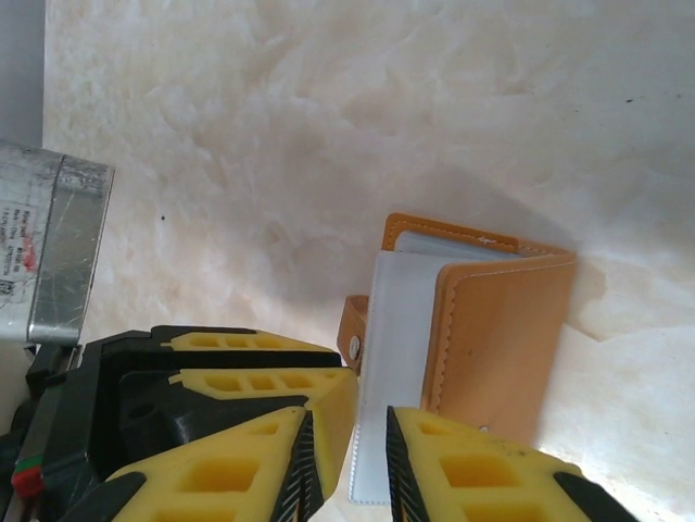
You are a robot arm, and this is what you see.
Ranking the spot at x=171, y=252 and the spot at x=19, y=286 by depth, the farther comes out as the spot at x=171, y=252.
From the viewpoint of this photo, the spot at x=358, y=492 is 145 mm away.
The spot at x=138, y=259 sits 342 mm from the camera.
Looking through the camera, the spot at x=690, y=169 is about 132 mm away.
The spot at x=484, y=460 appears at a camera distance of 70 mm.
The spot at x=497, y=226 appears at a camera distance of 169 mm.
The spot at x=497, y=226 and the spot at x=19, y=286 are 153 mm apart.
